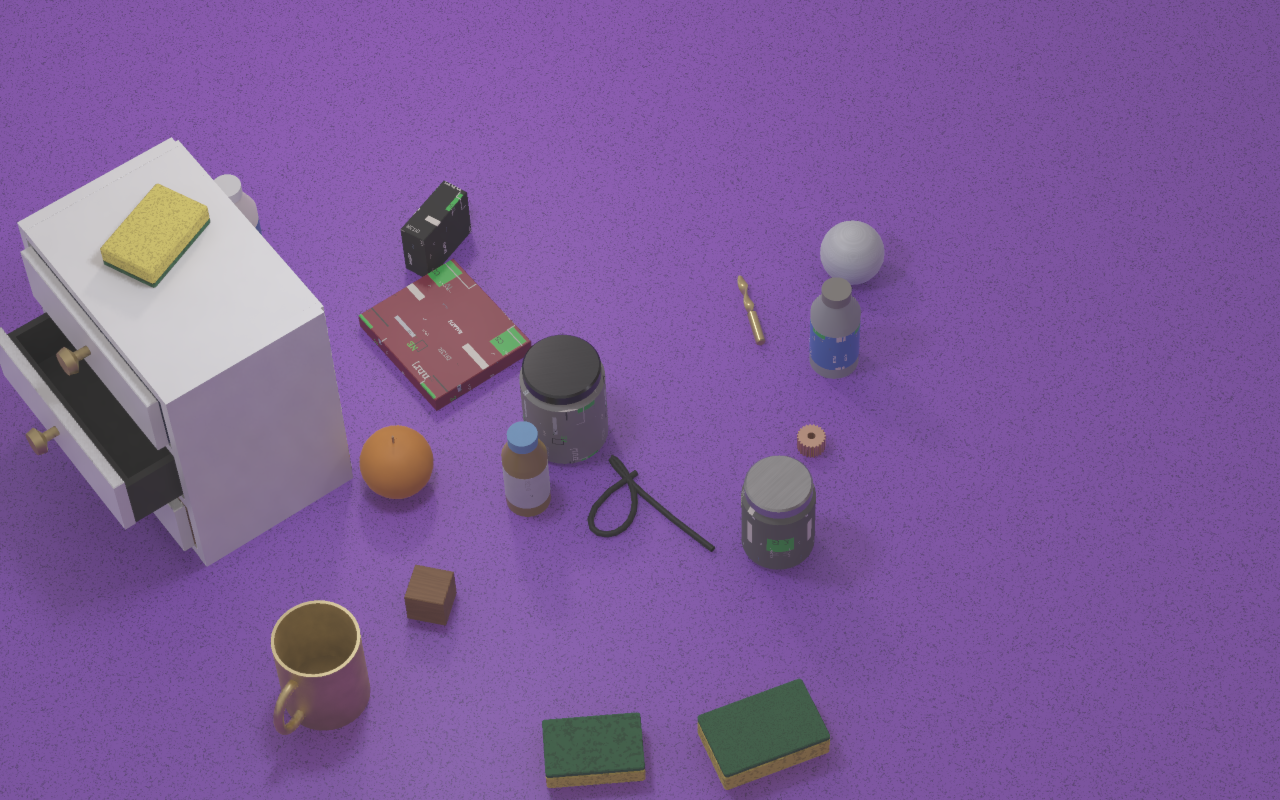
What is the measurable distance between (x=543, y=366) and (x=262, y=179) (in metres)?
0.479

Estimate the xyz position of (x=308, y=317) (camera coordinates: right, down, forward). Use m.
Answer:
(-0.310, -0.077, 2.993)

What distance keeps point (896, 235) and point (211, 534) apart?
79.5 centimetres

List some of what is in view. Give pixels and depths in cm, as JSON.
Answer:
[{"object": "gear", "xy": [811, 441], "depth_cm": 320.8}, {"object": "cube", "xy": [430, 595], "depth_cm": 308.9}]

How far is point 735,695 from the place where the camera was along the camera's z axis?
306.0 centimetres

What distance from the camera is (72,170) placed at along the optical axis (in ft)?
11.370

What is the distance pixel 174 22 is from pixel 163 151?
50.8 cm

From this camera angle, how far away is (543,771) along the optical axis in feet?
9.901

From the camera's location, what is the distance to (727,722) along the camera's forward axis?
9.868 feet

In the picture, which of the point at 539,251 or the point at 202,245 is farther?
the point at 539,251

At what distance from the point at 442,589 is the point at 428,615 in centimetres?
3.2

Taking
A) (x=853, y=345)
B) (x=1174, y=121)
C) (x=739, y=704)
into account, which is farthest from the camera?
(x=1174, y=121)

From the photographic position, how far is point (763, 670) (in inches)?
121.09

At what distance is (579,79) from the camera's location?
3522 mm

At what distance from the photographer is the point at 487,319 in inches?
130.18

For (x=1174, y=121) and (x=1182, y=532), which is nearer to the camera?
(x=1182, y=532)

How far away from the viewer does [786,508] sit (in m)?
3.058

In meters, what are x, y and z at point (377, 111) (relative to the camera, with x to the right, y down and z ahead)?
(-0.287, -0.316, 3.503)
